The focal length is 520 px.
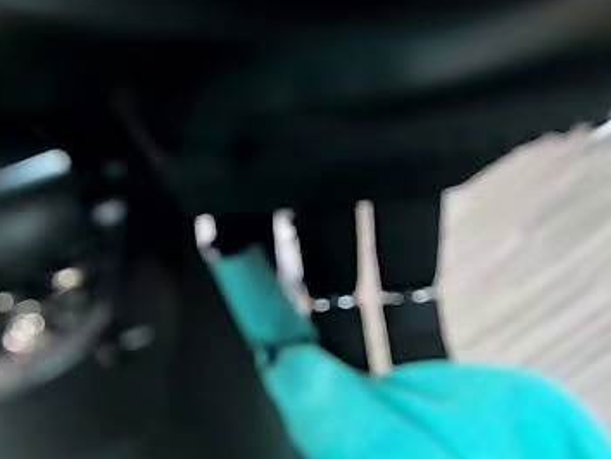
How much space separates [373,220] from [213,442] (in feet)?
0.221

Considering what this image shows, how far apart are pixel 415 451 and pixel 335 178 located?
52mm

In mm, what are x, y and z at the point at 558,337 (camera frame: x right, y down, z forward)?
(555, 237, 1115)

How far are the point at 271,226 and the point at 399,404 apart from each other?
50mm

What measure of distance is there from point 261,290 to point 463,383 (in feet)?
0.160

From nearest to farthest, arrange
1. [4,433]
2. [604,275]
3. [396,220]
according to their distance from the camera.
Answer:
1. [4,433]
2. [396,220]
3. [604,275]

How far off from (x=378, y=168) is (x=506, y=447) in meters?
0.061

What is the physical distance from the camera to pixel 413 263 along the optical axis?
126 mm

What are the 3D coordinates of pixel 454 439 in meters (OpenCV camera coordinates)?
(0.028, 0.039, 0.094)

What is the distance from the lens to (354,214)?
11.8cm

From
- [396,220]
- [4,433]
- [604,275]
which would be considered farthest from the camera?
[604,275]

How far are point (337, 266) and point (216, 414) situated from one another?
0.210ft

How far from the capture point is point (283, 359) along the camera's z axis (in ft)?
0.338

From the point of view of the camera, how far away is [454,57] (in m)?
0.062

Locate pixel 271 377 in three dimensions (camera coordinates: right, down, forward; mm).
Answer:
(-7, 29, 101)

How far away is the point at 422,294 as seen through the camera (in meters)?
0.133

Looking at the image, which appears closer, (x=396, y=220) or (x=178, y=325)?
(x=178, y=325)

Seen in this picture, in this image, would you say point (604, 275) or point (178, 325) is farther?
point (604, 275)

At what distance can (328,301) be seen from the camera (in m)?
0.128

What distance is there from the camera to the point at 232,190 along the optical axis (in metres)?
0.071

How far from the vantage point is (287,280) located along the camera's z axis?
5.09 inches

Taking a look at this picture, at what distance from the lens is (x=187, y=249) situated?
0.065 m

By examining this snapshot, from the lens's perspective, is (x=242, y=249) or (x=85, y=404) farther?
(x=242, y=249)
